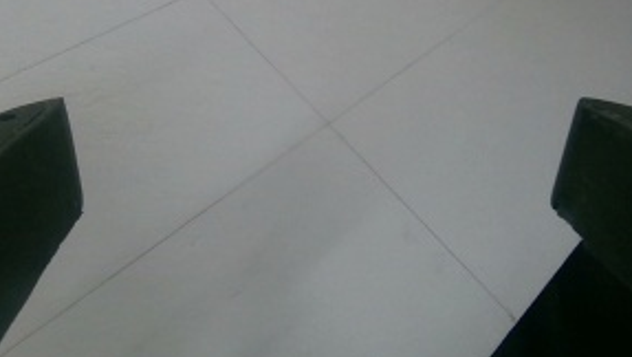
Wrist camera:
How far away does point (556, 256) sit from the point where this was shot?
(A) 29.9 centimeters
(B) 20.7 centimeters
(C) 61.9 centimeters
(D) 43.0 centimeters
Answer: (B) 20.7 centimeters
Quick one: depth of point (249, 133)?
(A) 69.6 centimeters
(B) 19.8 centimeters
(C) 10.5 centimeters
(D) 37.1 centimeters
Answer: (B) 19.8 centimeters
At what distance from the camera does point (1, 311) appear?
(A) 6.6 centimeters
(B) 4.3 centimeters
(C) 15.8 centimeters
(D) 10.2 centimeters
Answer: (A) 6.6 centimeters
